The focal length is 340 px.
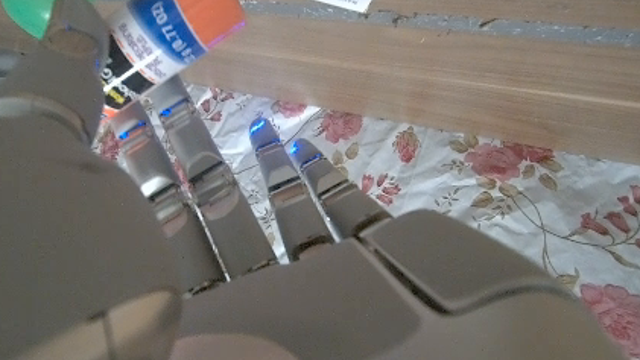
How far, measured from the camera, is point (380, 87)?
41.5 centimetres

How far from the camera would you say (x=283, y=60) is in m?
0.397

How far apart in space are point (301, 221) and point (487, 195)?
427mm

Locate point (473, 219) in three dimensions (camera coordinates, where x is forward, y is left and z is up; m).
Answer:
(0.481, -0.187, -0.047)

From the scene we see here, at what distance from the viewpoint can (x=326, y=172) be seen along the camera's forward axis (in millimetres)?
138

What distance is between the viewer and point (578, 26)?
10.01 inches

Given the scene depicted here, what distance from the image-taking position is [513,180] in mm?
490

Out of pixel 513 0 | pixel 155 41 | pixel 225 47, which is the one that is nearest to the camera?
pixel 155 41

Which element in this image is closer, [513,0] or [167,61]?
[167,61]

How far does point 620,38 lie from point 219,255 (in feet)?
0.926

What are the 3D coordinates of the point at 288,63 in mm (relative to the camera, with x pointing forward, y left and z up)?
(403, 41, 126)

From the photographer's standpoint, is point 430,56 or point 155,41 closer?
point 155,41

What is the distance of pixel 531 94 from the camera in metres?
0.360

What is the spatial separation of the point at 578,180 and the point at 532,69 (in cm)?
23.7

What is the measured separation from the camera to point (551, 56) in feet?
0.961

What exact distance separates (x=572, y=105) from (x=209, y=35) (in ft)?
1.201

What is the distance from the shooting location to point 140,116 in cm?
12.3

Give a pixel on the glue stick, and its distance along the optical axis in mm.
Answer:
[169,20], 102 mm
